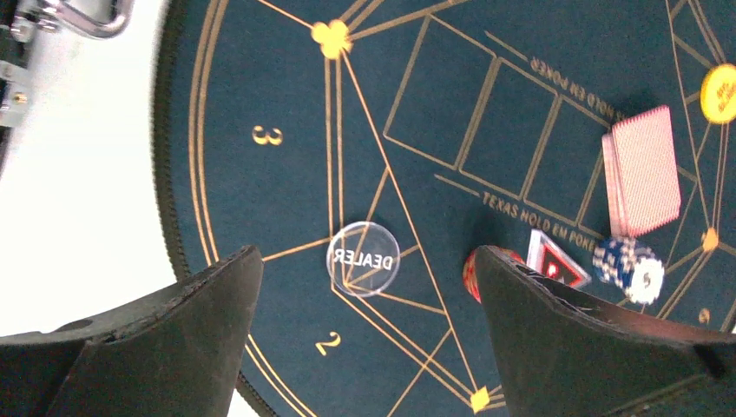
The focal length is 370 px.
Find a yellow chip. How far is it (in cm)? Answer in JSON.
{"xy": [713, 100], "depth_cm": 34.5}
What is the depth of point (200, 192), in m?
0.219
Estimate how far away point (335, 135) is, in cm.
24.1
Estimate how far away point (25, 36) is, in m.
0.167
